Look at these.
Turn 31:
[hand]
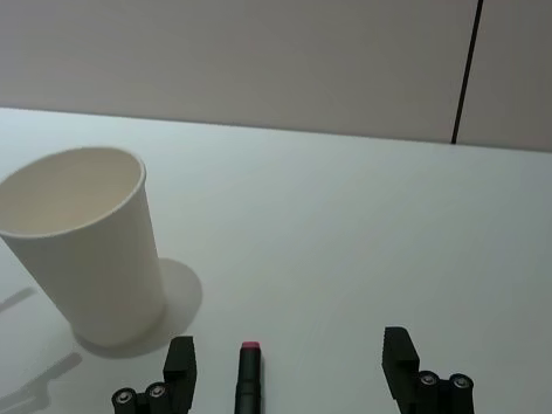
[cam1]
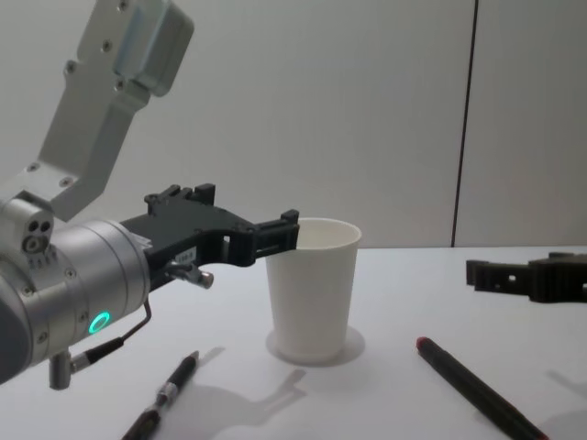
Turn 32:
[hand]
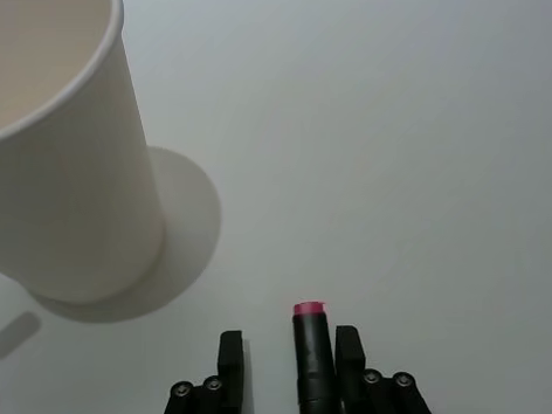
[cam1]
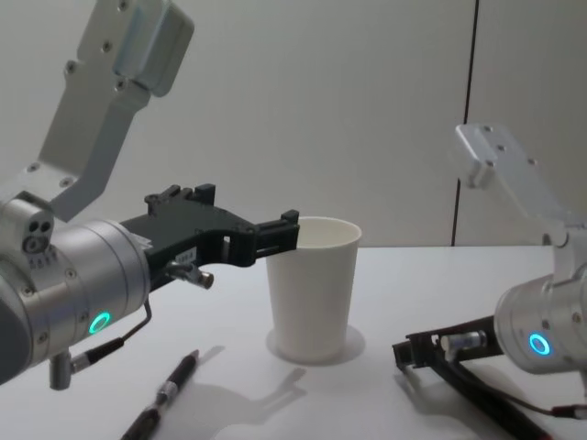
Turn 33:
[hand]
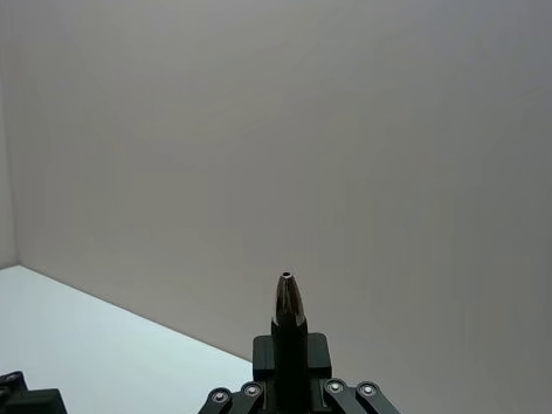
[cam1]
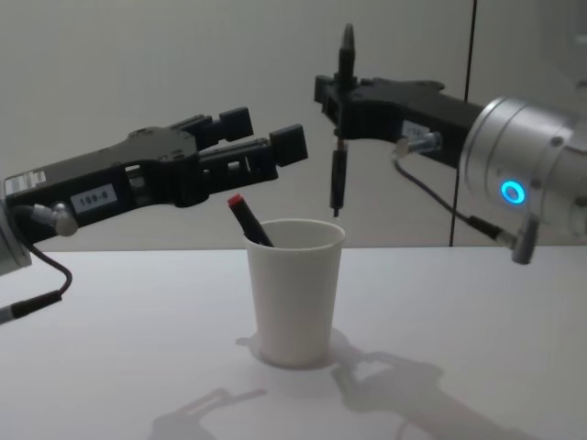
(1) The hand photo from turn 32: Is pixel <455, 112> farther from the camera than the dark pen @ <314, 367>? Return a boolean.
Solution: true
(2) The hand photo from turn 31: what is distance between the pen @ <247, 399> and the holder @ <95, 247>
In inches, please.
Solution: approx 4.7in
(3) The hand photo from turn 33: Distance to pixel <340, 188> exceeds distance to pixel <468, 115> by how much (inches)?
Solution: Roughly 3.0in.
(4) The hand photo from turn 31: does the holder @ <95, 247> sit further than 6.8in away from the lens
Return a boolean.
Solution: true
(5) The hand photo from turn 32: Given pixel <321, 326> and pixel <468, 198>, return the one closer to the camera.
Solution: Closer: pixel <321, 326>
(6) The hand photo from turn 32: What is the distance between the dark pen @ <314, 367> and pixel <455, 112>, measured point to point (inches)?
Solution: Just about 6.6in.
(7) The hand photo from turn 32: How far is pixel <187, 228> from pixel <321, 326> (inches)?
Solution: Approximately 3.2in.
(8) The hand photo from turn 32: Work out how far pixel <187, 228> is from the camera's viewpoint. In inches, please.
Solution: Somewhere near 8.8in.
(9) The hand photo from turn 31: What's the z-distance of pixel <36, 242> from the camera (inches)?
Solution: Close to 9.1in.
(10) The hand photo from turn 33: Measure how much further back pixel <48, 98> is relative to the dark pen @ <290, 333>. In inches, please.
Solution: By about 22.2in.
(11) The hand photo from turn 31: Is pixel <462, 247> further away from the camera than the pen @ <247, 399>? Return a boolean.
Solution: true
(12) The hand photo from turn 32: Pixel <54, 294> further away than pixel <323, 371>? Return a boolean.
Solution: true
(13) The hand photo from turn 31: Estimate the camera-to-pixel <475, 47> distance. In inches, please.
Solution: It's 16.0in away.
